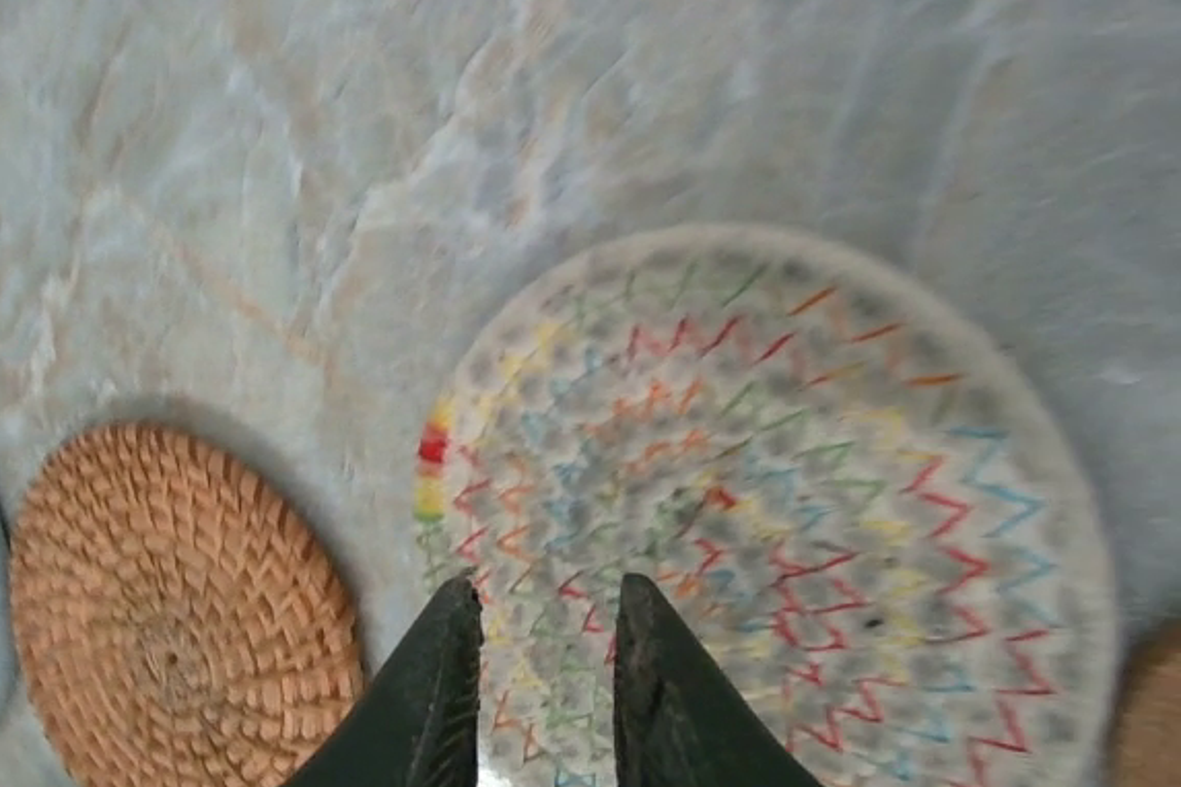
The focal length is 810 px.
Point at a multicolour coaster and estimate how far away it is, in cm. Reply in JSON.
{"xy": [738, 415], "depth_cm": 12.4}
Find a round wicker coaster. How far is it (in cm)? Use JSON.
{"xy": [184, 617], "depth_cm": 17.6}
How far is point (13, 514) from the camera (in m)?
0.204
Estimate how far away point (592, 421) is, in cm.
13.4
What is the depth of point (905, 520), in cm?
11.5
